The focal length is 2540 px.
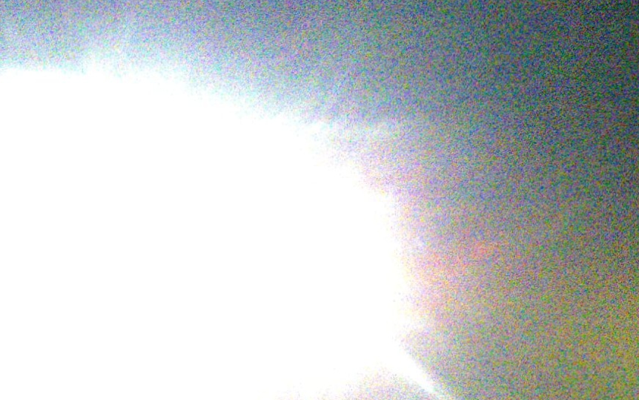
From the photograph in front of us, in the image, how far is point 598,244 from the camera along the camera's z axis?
124 feet

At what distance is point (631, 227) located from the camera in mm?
37479

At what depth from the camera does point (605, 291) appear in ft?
101

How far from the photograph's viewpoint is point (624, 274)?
31.6m

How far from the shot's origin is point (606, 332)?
2700 cm

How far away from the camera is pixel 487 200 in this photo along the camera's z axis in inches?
2450

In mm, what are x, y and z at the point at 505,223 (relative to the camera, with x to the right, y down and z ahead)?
(4486, 574, 61368)

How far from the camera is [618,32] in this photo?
48.1 meters

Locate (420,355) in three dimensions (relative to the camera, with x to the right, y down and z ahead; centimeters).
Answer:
(111, 169, 2786)

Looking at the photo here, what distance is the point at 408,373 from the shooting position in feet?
90.1

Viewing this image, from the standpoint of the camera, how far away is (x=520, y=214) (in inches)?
2418
